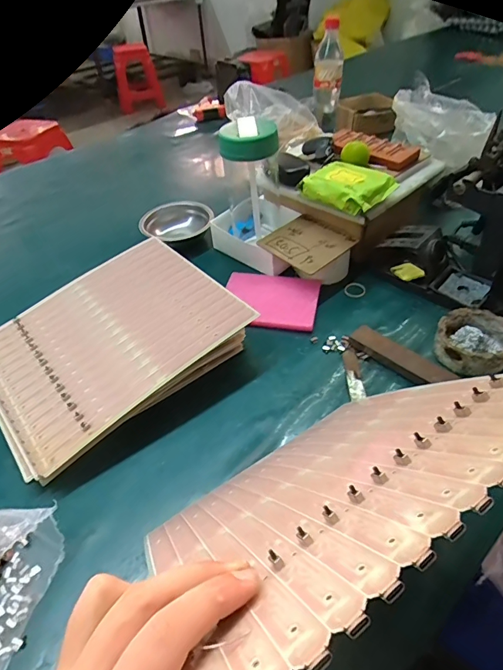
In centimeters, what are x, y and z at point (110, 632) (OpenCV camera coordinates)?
(-5.5, 11.6, 16.3)

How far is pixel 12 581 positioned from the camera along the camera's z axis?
36.5 cm

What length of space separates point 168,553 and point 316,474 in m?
0.118

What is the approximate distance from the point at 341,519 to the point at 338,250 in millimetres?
495

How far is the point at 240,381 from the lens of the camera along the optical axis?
0.537 meters

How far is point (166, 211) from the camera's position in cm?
80.1

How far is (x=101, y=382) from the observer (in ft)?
1.532

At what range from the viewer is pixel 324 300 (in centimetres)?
67.9

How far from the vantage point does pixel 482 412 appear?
23.6cm

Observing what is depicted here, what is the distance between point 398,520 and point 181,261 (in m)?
0.484

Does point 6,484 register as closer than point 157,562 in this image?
No

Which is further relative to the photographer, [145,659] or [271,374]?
[271,374]

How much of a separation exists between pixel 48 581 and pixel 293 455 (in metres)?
0.241

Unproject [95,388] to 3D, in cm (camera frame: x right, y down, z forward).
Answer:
(-17.3, 6.0, 46.3)

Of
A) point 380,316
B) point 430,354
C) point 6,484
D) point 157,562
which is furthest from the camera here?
point 380,316

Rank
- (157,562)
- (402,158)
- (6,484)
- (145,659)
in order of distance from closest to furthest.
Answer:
(145,659) < (157,562) < (6,484) < (402,158)

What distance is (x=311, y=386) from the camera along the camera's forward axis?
510mm

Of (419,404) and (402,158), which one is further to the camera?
(402,158)

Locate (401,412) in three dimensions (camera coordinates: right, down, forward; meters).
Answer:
(0.112, 0.058, 0.310)

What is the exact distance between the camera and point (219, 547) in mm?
252

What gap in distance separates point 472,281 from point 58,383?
572mm

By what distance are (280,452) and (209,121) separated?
1262 millimetres

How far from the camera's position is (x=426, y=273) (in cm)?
60.9
